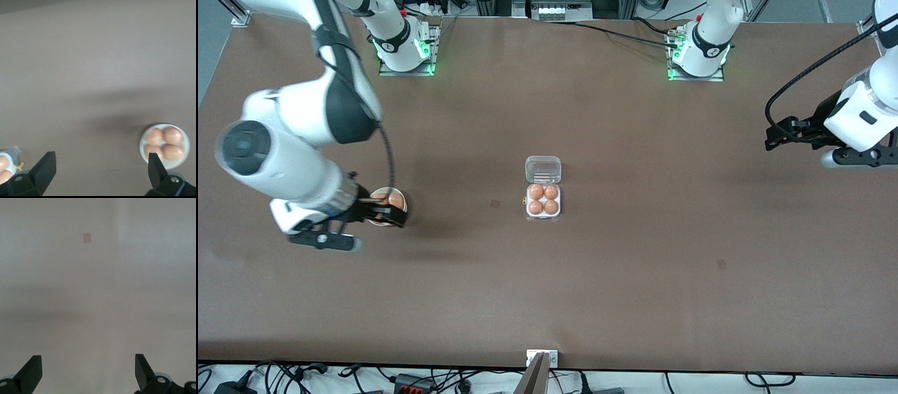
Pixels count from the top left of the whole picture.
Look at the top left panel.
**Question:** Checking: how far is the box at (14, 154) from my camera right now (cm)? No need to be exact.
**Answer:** 45 centimeters

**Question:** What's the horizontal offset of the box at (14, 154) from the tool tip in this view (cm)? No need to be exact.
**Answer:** 27 centimeters left

